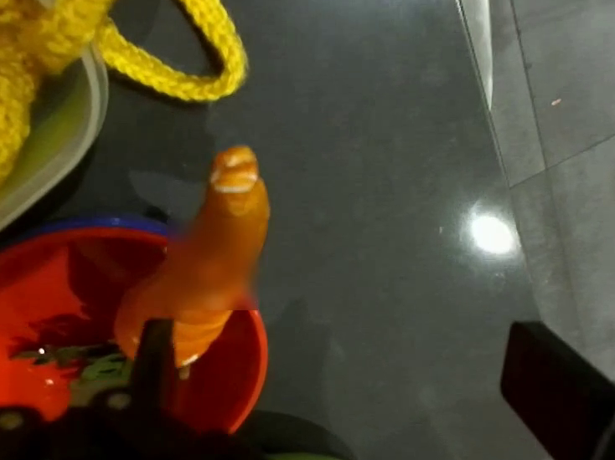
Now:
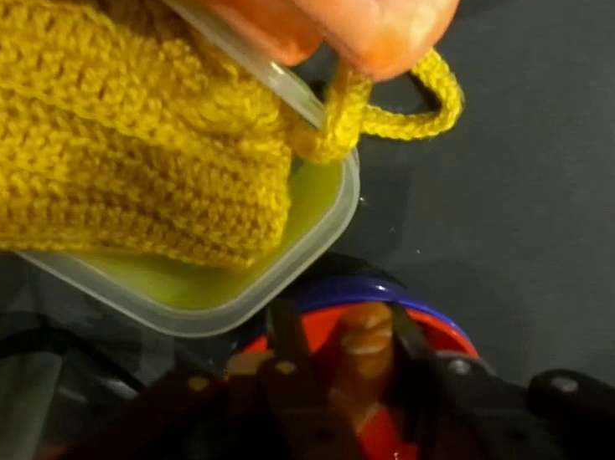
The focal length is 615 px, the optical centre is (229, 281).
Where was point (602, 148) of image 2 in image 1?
[381, 158]
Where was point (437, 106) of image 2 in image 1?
[219, 68]
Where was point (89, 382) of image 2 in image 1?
out of view
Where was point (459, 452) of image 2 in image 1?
on the gripper
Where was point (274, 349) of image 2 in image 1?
on the gripper
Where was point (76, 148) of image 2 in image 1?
out of view
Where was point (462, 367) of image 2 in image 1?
on the gripper
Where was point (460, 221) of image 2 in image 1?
hidden
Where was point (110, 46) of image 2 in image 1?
out of view
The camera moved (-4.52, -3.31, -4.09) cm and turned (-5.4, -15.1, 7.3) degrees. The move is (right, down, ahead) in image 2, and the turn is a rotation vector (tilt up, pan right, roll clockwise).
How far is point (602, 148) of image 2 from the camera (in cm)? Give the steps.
Match in image 1: (381, 158)
Lens distortion: small
With the camera's turn undone = (381, 158) rotated by (5.4, 15.1, -7.3) degrees = (552, 47)
Shift in y = 47 - 148 = -101 px
Pixels from centre = 47 - 281 = -234 px
Depth = (focal length * move down - pixels from centre * move ahead) / shift = (615 * (-3.31) - (-234) * (-4.09)) / (-101) = (-2035.65 - 957.06) / (-101) = -2992.71 / (-101) = 29.6 cm
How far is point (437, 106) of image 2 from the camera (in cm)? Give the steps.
Match in image 1: (219, 68)
Lens distortion: small
With the camera's turn undone = (219, 68) rotated by (5.4, 15.1, -7.3) degrees = (354, -13)
Shift in y = -13 - 106 = -119 px
Pixels from centre = -13 - 281 = -294 px
Depth = (focal length * move down - pixels from centre * move ahead) / shift = (615 * (-3.31) - (-294) * (-4.09)) / (-119) = (-2035.65 - 1202.46) / (-119) = -3238.11 / (-119) = 27.2 cm
